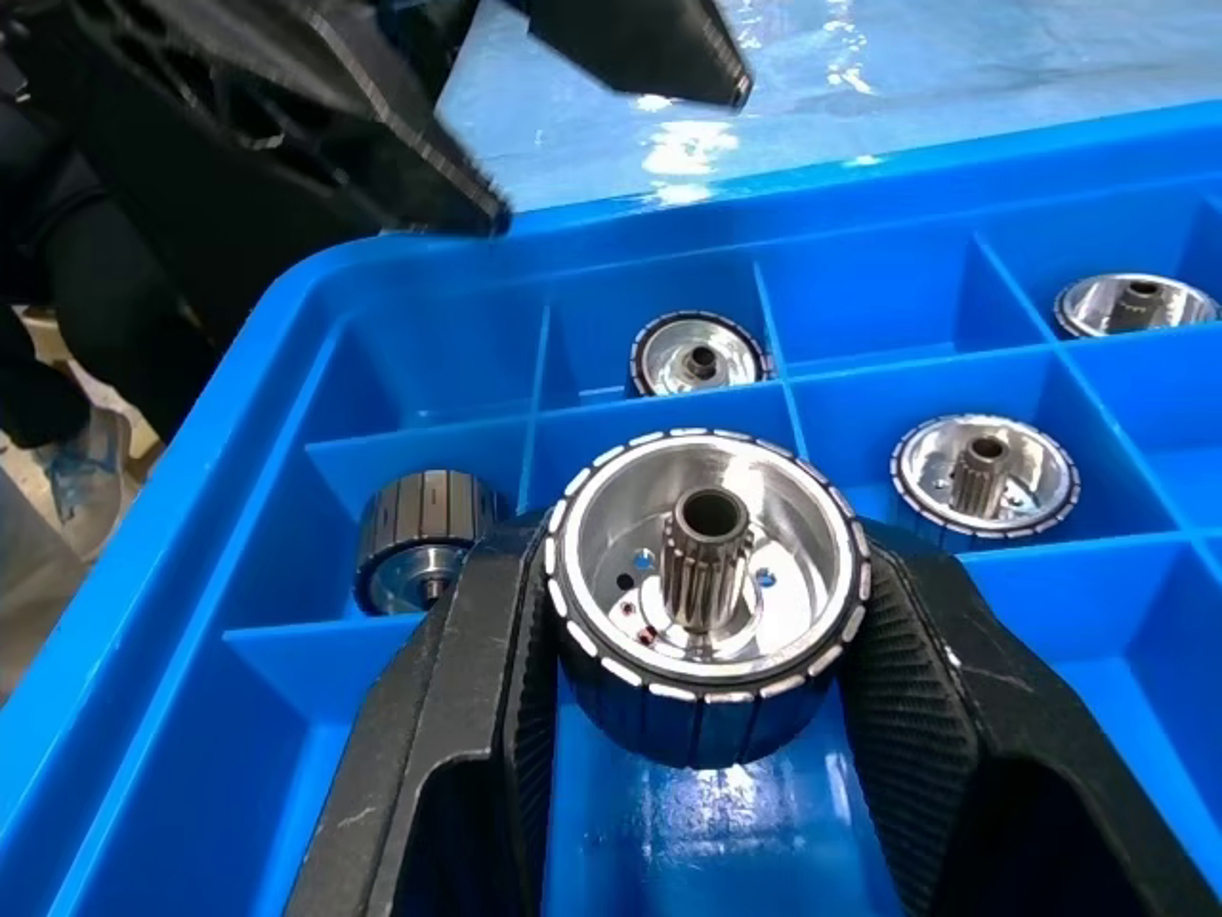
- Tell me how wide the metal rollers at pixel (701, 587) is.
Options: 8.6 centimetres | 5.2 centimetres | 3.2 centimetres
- 3.2 centimetres
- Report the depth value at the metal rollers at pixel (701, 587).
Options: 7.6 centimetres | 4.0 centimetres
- 7.6 centimetres
